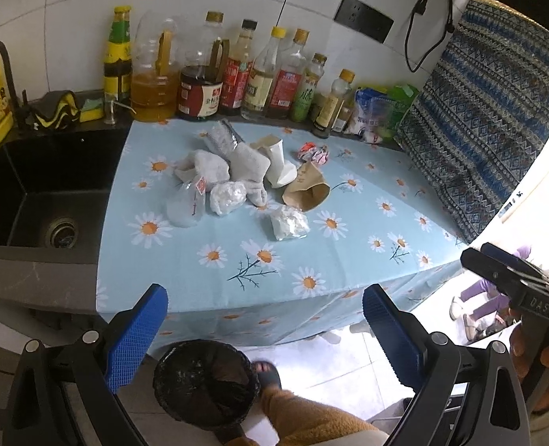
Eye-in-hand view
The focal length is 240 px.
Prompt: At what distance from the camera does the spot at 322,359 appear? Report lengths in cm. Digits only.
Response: 111.0

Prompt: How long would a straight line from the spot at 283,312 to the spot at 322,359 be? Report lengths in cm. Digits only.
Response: 96.1

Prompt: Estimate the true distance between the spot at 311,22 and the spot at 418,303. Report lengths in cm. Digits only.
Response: 91.2

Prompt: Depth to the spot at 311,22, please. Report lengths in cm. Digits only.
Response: 44.4

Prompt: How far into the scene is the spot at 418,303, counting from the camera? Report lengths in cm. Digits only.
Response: 70.8

